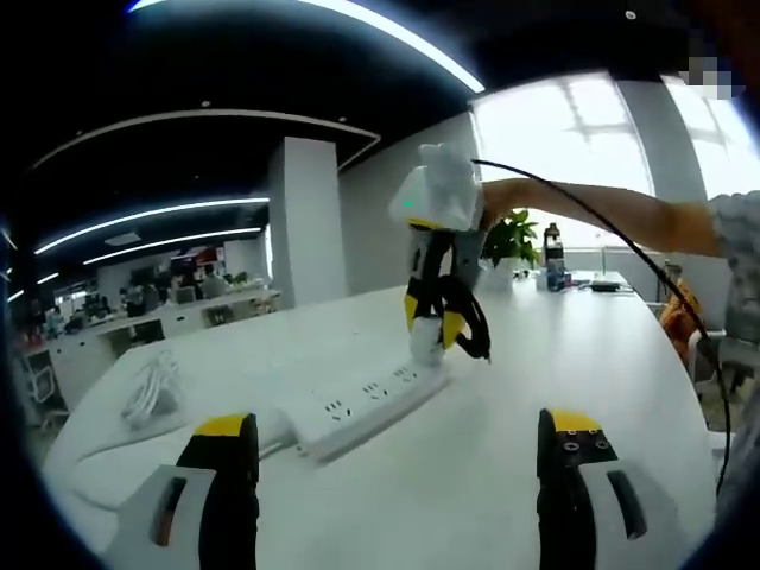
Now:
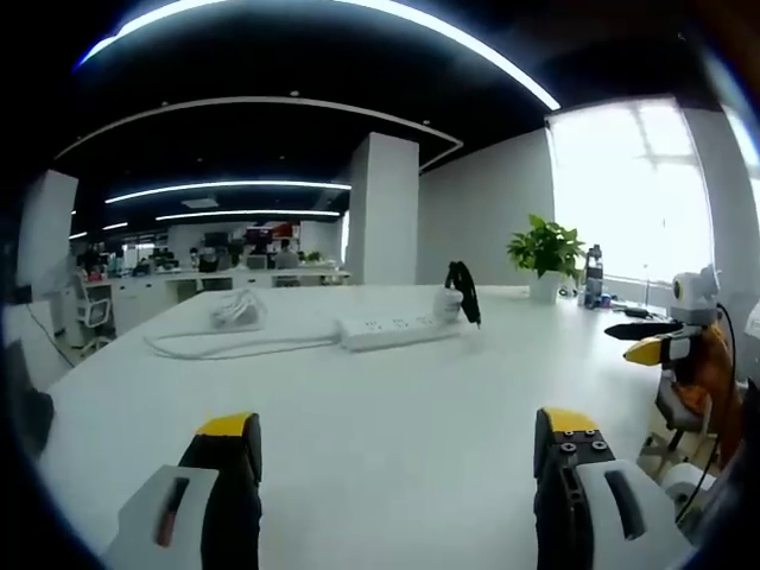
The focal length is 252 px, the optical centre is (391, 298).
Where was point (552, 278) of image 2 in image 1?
[509, 265]
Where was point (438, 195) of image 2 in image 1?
[360, 195]
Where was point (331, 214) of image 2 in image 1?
[253, 230]
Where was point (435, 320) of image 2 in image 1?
[420, 370]
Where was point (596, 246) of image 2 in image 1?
[552, 225]
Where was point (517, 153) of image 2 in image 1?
[439, 141]
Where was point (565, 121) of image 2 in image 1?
[490, 103]
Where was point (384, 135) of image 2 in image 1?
[298, 139]
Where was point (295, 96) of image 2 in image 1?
[206, 107]
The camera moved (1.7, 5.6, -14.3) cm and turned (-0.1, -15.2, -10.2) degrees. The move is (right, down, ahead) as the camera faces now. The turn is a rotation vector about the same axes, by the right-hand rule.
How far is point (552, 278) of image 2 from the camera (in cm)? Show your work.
Same point in image 1: (509, 265)
Lens distortion: too large to triangulate
Depth ≈ 86.4 cm
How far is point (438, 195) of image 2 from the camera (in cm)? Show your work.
Same point in image 1: (360, 195)
Lens distortion: too large to triangulate
Depth ≈ 371.9 cm
